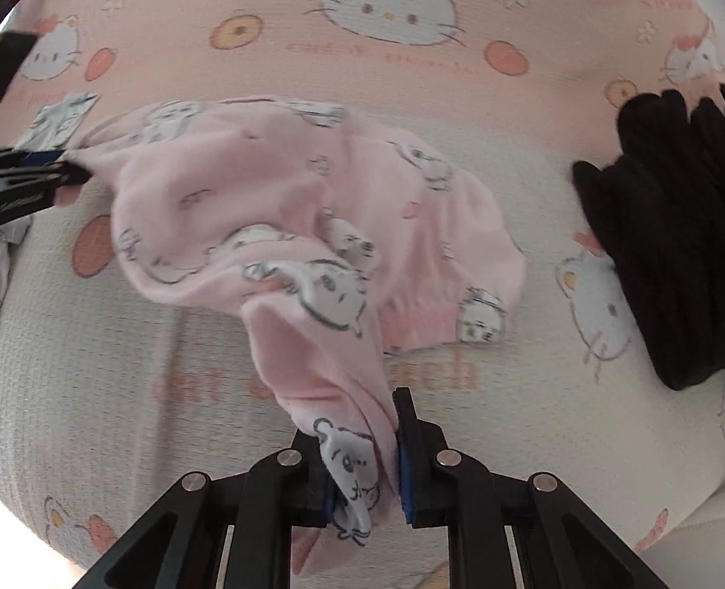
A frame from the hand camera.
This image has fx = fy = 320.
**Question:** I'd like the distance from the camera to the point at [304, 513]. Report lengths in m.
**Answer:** 0.061 metres.

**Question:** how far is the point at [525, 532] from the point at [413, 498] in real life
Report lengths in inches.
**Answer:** 1.2 inches.

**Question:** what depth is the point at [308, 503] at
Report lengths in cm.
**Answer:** 6.2 centimetres.

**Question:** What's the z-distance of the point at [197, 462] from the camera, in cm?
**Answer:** 12.9 centimetres.

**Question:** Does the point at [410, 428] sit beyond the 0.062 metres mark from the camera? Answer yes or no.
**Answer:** Yes.

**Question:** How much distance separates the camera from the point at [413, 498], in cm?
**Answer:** 6.3 centimetres.

